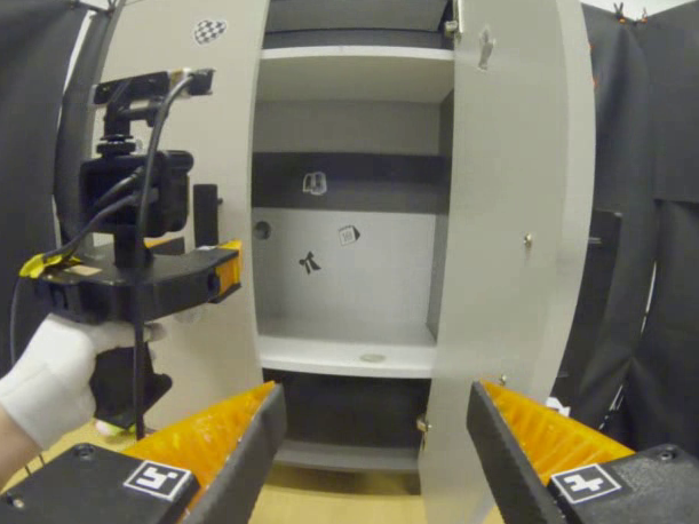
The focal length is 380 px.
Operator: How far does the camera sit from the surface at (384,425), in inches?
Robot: 23.4 inches.
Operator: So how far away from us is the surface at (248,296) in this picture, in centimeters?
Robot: 42.5 centimeters.
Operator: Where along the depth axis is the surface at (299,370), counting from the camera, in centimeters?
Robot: 46.7 centimeters.
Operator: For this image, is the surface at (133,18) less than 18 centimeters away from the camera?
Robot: No.
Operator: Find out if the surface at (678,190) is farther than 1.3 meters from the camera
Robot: No.
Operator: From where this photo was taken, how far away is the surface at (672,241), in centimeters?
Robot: 71.8 centimeters.
